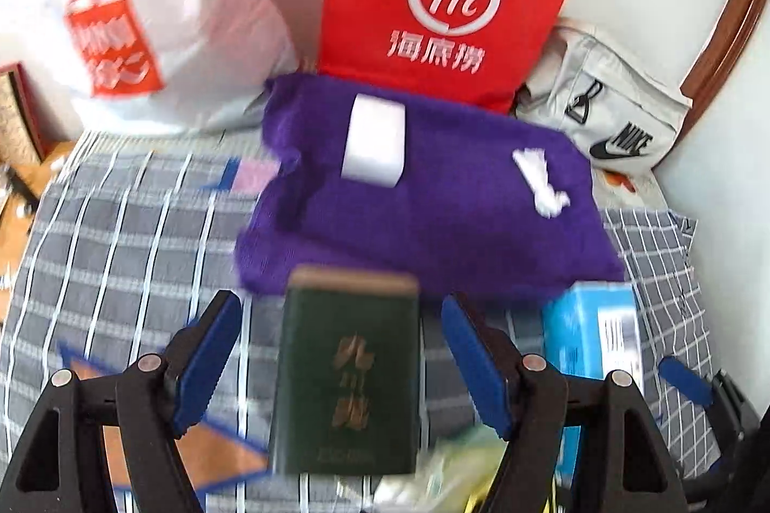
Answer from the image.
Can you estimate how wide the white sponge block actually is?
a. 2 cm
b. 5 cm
b
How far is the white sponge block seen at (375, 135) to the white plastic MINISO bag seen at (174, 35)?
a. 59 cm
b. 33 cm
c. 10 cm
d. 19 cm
d
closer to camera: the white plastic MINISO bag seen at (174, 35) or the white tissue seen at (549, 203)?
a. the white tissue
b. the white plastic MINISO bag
b
